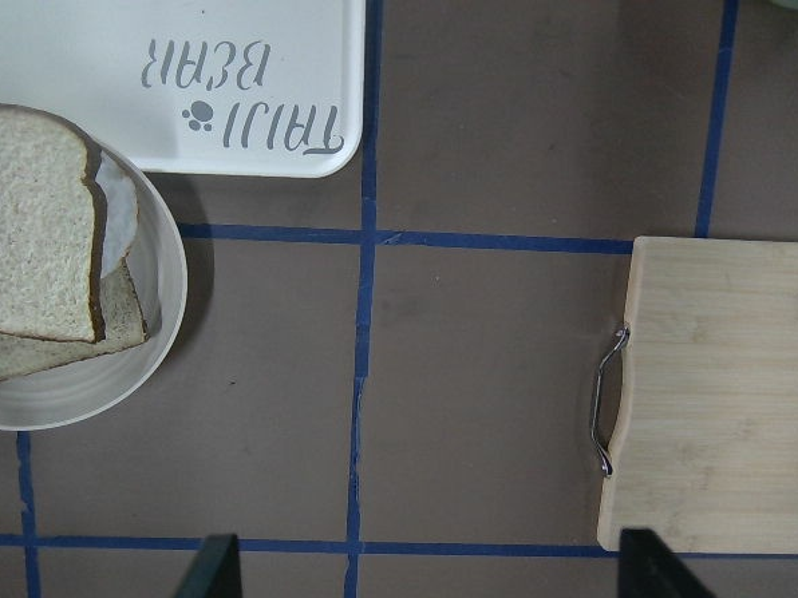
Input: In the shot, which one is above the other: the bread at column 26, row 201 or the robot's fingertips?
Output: The bread at column 26, row 201.
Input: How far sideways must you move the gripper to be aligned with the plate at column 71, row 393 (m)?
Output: Left: 0.228 m.
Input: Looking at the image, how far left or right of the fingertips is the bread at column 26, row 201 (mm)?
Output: Left: 201 mm.
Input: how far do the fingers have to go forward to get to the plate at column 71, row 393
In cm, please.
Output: Roughly 27.4 cm.
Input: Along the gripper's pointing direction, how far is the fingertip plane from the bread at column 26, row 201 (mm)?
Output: Roughly 180 mm.
